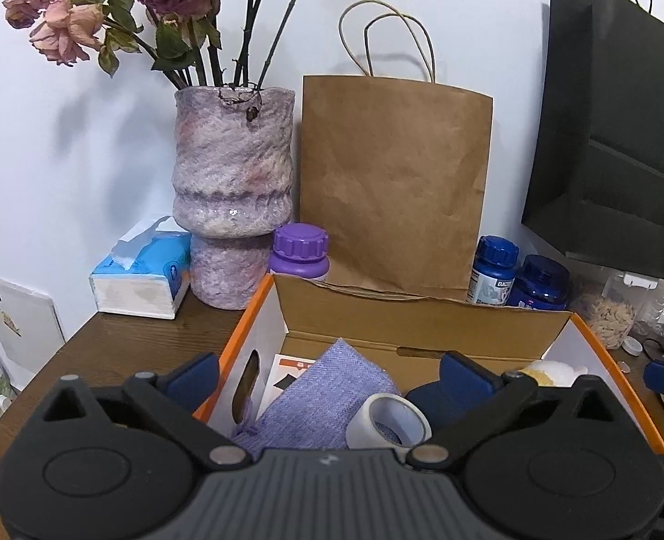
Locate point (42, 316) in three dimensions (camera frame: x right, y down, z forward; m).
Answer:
(-0.677, 0.109, 0.594)

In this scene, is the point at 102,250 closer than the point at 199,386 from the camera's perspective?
No

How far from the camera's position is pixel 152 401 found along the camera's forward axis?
0.076m

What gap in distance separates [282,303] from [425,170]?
0.629 feet

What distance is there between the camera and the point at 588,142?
255 millimetres

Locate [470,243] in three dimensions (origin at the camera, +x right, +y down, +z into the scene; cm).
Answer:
(15.2, -2.9, 35.8)

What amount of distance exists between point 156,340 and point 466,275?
342mm

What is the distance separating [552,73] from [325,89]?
0.273m

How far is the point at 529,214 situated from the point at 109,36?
1.666 ft

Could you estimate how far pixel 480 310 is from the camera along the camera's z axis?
0.315 metres

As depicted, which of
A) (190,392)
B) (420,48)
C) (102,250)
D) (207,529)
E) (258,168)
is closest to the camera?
(207,529)

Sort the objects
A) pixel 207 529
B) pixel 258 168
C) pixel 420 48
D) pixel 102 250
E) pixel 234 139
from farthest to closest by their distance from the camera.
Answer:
pixel 102 250, pixel 420 48, pixel 258 168, pixel 234 139, pixel 207 529

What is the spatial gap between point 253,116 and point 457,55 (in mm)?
253

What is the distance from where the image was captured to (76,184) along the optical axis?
455 mm

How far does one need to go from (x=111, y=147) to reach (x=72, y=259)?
0.248m

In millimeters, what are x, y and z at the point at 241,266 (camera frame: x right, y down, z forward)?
(-96, -4, 360)

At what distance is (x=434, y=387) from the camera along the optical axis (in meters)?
0.252

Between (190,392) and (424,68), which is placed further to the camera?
(424,68)

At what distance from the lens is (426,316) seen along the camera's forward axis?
325 mm

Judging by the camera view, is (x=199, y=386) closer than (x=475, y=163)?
Yes

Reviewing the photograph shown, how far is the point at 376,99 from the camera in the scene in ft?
1.019

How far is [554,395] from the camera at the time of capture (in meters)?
0.080

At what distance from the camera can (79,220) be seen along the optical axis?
48.3cm
